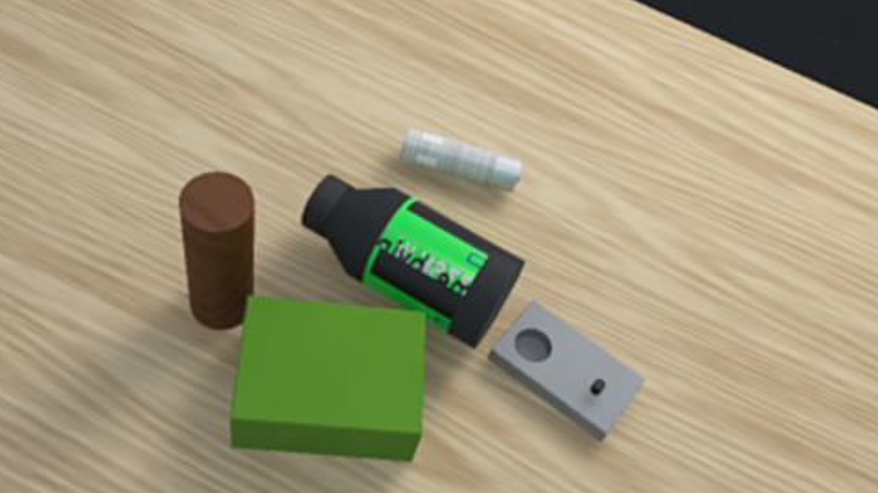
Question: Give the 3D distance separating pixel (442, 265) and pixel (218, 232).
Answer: About 11 cm

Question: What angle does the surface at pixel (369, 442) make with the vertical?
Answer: About 0°

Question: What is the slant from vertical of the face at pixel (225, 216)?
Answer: About 90°

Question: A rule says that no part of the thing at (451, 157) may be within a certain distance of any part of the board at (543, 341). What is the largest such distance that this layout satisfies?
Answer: About 7 cm

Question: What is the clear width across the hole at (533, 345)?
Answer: About 2 cm

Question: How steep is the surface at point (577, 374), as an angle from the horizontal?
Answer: About 0°

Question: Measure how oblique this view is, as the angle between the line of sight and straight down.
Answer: About 35°

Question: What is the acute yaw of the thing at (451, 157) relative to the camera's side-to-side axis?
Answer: About 13°

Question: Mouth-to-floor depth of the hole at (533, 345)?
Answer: About 1 cm

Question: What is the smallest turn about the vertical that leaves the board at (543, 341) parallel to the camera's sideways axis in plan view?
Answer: About 36°

